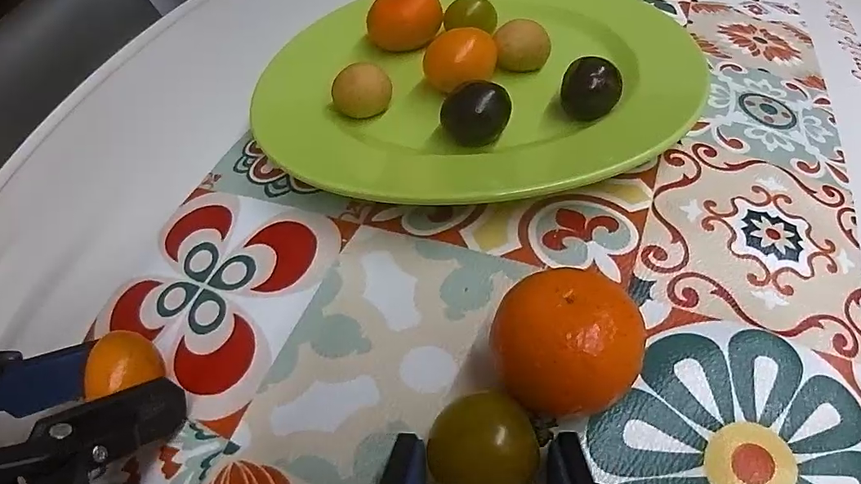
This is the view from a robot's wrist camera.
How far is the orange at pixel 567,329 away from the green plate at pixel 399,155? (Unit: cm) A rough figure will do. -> Somewhere around 11cm.
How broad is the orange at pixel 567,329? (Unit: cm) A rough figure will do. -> I'd estimate 4cm.
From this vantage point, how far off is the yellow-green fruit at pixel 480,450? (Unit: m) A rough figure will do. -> 0.11m or so.
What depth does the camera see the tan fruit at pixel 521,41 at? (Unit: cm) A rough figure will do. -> Close to 21cm.
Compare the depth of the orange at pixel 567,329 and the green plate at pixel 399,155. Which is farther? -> The green plate is the farther one.
